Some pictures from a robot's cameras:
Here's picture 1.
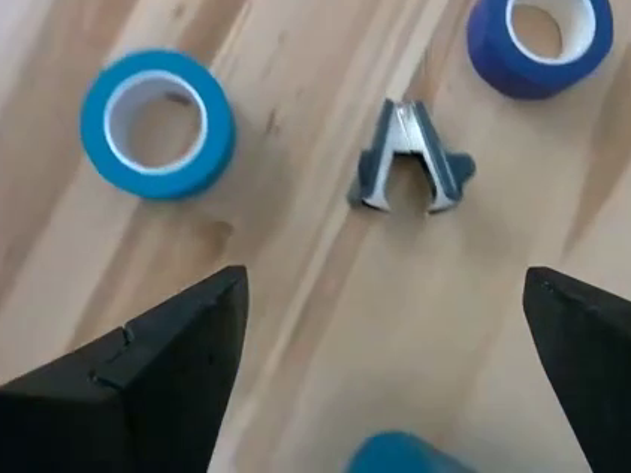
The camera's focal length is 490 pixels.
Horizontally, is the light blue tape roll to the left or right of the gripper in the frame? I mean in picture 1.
left
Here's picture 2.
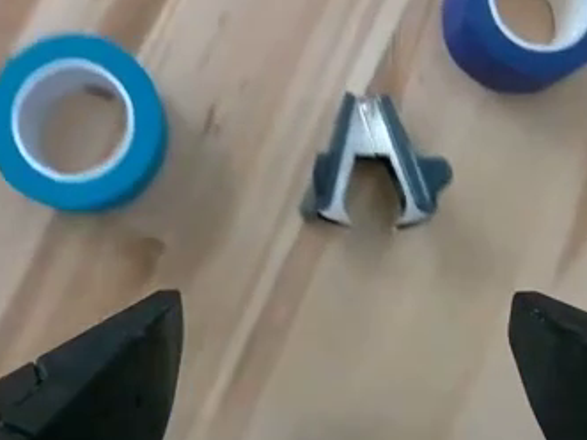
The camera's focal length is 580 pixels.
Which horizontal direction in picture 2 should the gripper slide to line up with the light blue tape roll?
left
